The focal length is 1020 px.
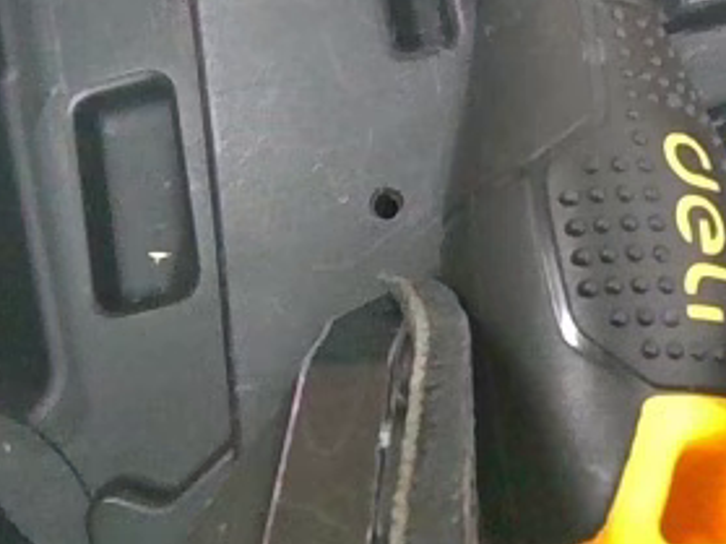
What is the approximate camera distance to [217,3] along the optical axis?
4.88 inches

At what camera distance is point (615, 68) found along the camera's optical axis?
84 mm

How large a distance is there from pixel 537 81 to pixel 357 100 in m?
0.037

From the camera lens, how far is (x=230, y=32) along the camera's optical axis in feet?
0.404

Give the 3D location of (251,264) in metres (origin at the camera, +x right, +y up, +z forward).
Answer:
(-0.012, 0.001, 0.118)

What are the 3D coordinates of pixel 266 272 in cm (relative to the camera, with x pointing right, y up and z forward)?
(-1.0, 0.0, 11.8)

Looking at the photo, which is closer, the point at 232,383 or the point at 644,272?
the point at 644,272

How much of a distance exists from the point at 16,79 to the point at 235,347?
5.1 cm

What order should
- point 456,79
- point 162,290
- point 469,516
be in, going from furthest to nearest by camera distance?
point 162,290 > point 456,79 > point 469,516

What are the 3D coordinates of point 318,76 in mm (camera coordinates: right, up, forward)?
(-5, 23, 120)

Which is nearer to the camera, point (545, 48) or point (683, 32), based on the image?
point (545, 48)

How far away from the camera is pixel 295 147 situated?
11.9 centimetres

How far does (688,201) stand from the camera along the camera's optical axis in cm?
8.1

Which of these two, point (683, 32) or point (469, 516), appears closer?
point (469, 516)

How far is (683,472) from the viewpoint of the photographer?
76mm

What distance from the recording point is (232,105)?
4.78 inches

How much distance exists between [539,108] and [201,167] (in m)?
0.060

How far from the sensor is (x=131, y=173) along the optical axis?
14.0cm

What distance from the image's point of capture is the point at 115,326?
0.130 m

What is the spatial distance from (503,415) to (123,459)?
61mm

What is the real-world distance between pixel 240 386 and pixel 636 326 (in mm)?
53

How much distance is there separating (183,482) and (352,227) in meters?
0.036

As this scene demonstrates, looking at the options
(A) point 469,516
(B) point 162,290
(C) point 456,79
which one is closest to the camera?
(A) point 469,516
